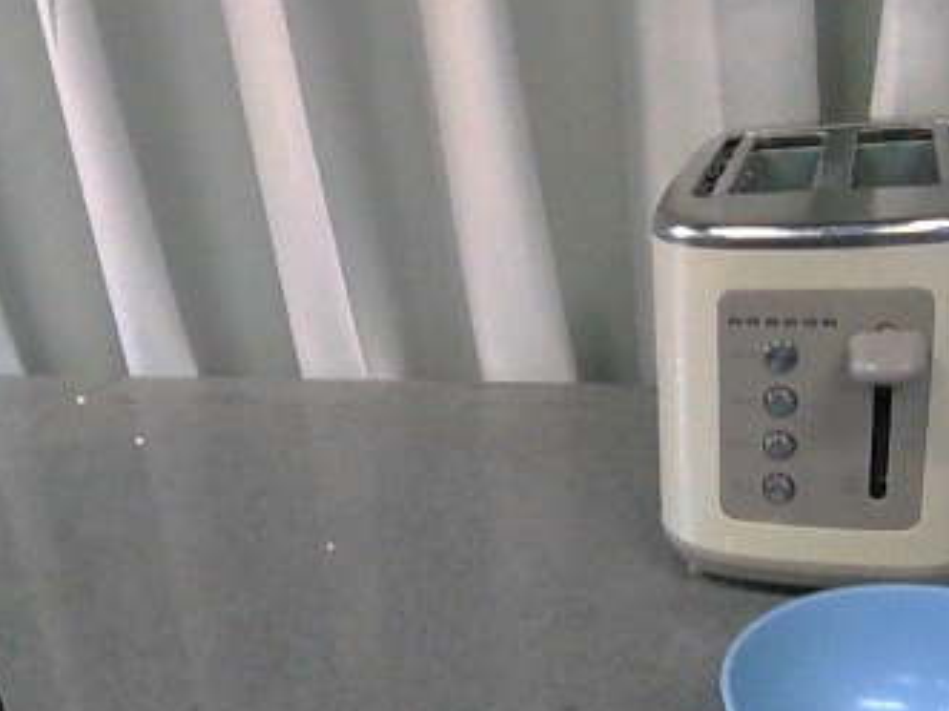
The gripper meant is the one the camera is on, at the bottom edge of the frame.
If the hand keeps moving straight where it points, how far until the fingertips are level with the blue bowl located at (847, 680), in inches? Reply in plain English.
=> The fingertips would draw level with the blue bowl located at (847, 680) after a forward move of 10 inches.
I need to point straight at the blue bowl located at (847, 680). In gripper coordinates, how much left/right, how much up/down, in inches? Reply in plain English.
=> In the gripper frame, pointing the fingers straight at the blue bowl located at (847, 680) calls for a shift of 7 inches right and 9 inches down.
